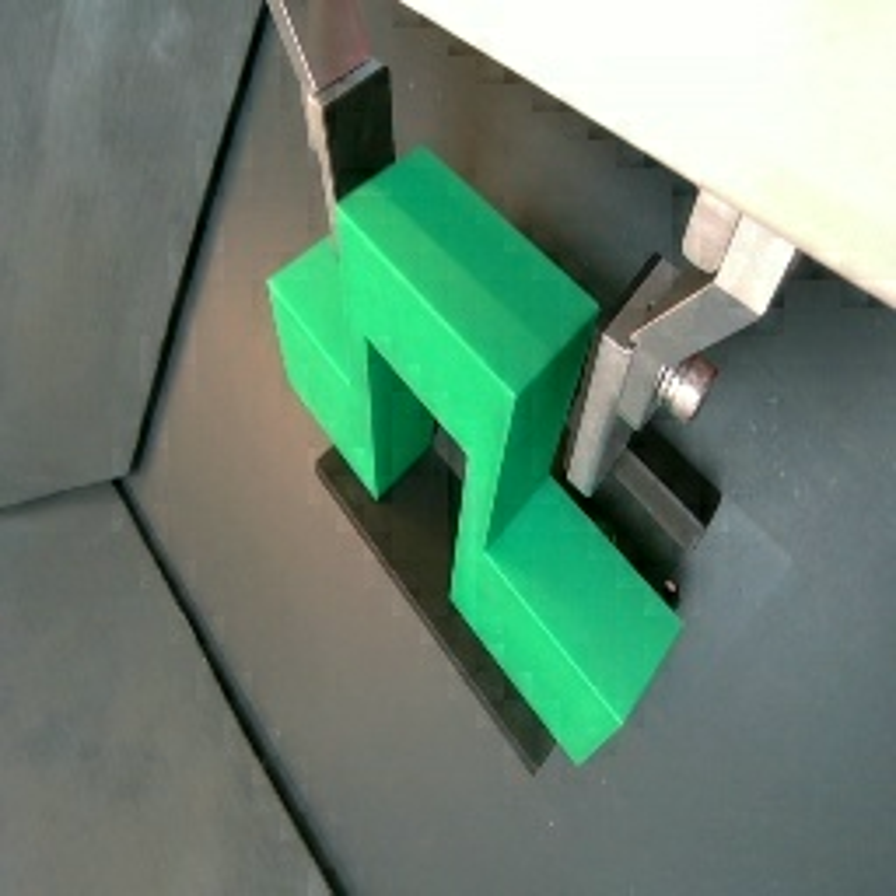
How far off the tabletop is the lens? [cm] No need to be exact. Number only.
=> 20
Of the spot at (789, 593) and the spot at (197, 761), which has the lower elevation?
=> spot at (789, 593)
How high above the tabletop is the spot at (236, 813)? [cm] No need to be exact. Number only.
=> 2
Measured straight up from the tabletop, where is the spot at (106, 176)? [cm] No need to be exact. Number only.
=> 4
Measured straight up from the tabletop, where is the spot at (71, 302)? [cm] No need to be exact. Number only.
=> 4
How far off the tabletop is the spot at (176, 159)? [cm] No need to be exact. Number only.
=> 2
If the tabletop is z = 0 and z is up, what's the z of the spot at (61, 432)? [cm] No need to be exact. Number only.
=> 4
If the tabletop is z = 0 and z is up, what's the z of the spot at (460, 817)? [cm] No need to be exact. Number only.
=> 0
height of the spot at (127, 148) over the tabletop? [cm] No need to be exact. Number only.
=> 4
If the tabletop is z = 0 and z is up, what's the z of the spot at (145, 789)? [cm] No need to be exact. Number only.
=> 4
